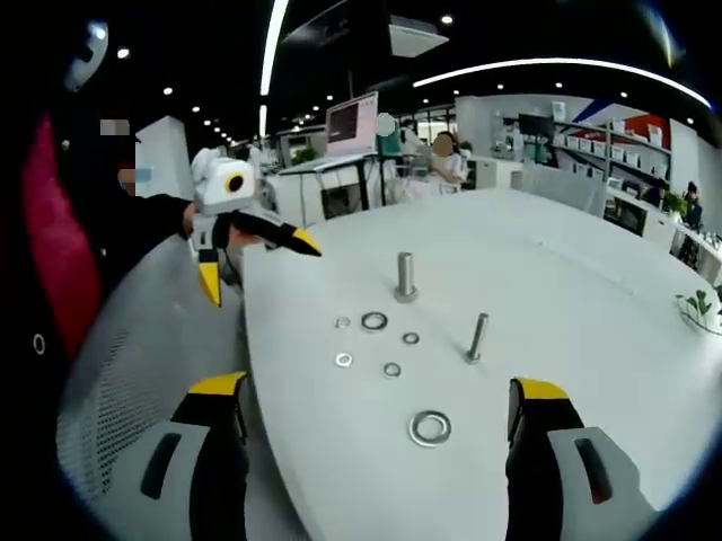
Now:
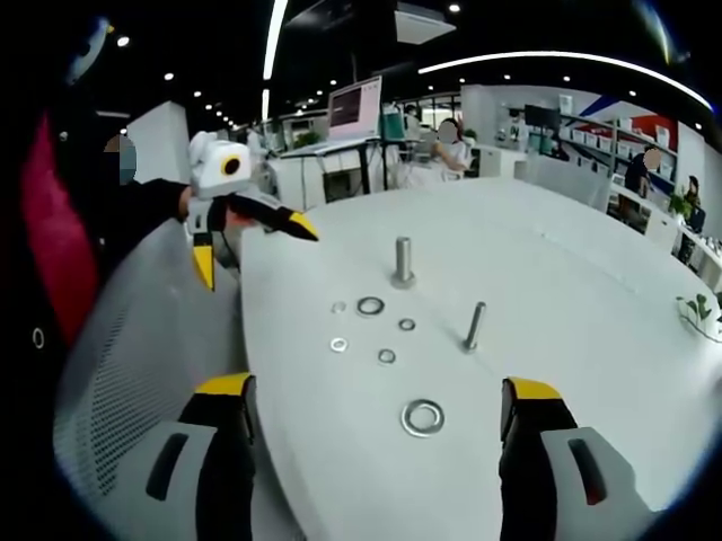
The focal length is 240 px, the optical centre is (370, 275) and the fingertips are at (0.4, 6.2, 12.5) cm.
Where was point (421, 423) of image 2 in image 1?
[429, 433]
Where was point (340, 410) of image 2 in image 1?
[346, 424]
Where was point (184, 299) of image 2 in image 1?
[189, 315]
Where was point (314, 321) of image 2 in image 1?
[318, 337]
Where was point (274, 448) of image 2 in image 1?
[281, 459]
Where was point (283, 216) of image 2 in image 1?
[287, 233]
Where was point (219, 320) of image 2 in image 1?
[225, 336]
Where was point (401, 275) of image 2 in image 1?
[403, 289]
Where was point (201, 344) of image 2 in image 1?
[206, 360]
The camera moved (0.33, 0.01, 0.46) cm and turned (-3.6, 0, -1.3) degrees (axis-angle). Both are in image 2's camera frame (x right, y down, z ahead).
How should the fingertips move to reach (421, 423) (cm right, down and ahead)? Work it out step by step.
Same point in image 1: (429, 433)
Lens distortion: too large to triangulate
Depth by eye ≈ 16.8 cm
Right of the camera ≈ 4.3 cm
Down from the camera ≈ 12.2 cm
From the fingertips = (right, down, depth) − fingertips = (4.3, 12.2, 16.8) − (0.4, 6.2, 12.5) = (3.9, 6.0, 4.3) cm
Would the fingertips close on that exact spot? no
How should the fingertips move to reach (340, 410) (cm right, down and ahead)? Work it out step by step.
Same point in image 1: (346, 424)
Lens distortion: too large to triangulate
Depth by eye ≈ 18.4 cm
Right of the camera ≈ -2.6 cm
Down from the camera ≈ 11.8 cm
From the fingertips = (right, down, depth) − fingertips = (-2.6, 11.8, 18.4) − (0.4, 6.2, 12.5) = (-3.0, 5.6, 5.9) cm
Would the fingertips close on that exact spot? no
